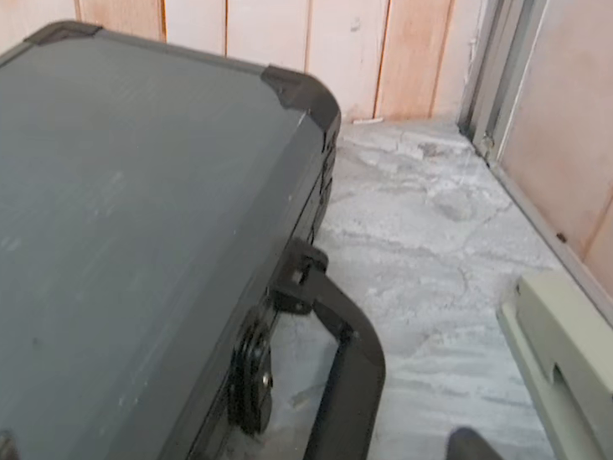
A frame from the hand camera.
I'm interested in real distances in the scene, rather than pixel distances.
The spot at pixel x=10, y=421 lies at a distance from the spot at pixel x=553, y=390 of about 25.2cm.
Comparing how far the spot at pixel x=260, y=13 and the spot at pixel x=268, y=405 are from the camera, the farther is the spot at pixel x=260, y=13.
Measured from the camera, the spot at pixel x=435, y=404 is 30.8cm away.
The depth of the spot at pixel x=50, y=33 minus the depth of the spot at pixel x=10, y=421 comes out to 17.9cm.
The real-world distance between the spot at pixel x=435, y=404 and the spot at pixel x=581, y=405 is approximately 6.4cm.
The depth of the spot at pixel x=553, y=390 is 30.9cm.
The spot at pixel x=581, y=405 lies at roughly 28.6cm from the camera.
